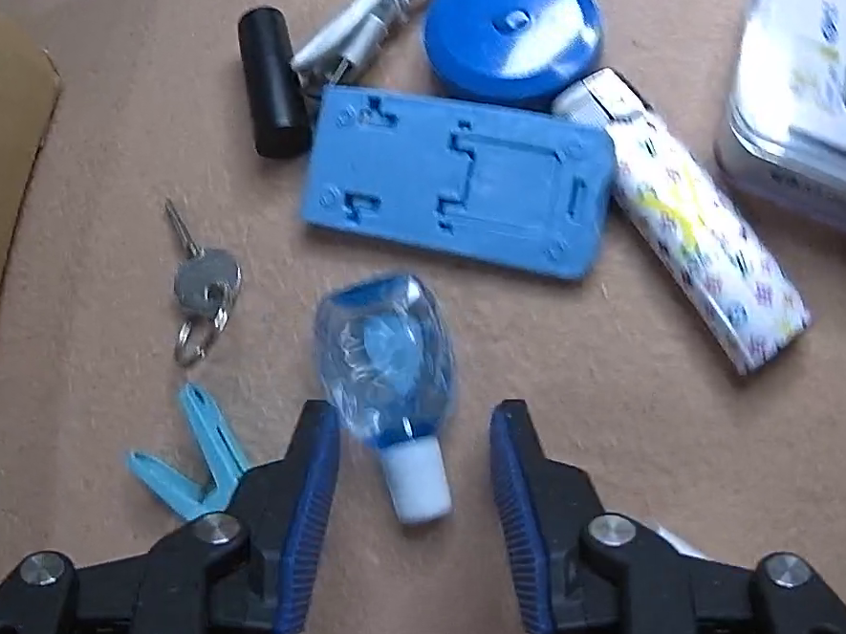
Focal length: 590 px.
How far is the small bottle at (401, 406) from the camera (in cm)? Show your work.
Physical size ~ 5.9 cm
Edge pixels: (357, 283), (442, 518)
Apparent size = sqrt((442 - 357)**2 + (518 - 283)**2) = 250 px
Distance = focal length * physical size / apparent size = 590 * 5.9 / 250 = 13.9 cm
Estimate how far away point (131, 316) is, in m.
0.17
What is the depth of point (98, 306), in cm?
17.5
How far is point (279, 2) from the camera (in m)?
0.20
